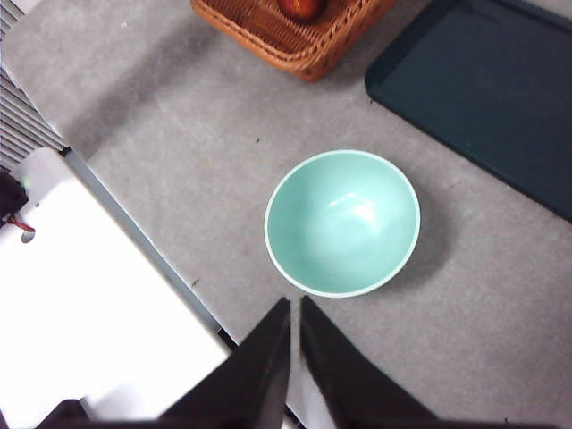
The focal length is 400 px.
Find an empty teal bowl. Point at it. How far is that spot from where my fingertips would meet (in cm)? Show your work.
Where the fingertips would meet: pixel (296, 310), depth ≈ 12.3 cm
Empty teal bowl: pixel (343, 222), depth ≈ 36.3 cm
Ahead = object depth - fingertip depth = 36.3 - 12.3 = 24.0 cm
Right of the fingertips ≈ 4.5 cm
Down from the fingertips ≈ -2.2 cm
Total distance = √(ahead² + right² + down²) = √(24.0² + 4.5² + (-2.2)²) = 24.5 cm
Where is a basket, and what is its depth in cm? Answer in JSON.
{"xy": [295, 40], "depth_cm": 45.3}
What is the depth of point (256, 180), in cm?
40.8
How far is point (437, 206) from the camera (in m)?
0.347
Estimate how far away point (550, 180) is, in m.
0.324
